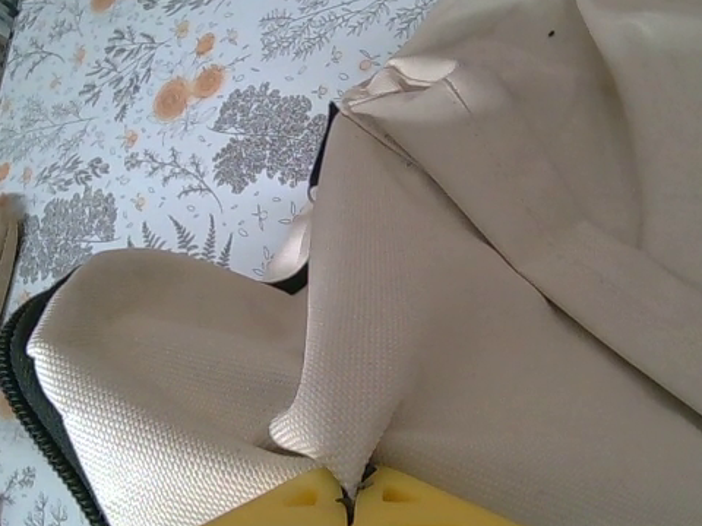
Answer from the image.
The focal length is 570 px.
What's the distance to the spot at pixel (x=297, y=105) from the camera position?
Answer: Approximately 429 mm.
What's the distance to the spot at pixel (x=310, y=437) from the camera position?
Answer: Approximately 92 mm.
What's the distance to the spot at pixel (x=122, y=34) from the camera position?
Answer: Approximately 550 mm.
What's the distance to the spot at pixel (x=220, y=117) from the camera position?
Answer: Approximately 463 mm.
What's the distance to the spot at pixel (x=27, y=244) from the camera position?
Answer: Approximately 545 mm.
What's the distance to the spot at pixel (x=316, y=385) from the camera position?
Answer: Approximately 99 mm.
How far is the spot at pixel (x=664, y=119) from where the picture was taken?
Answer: Approximately 261 mm.
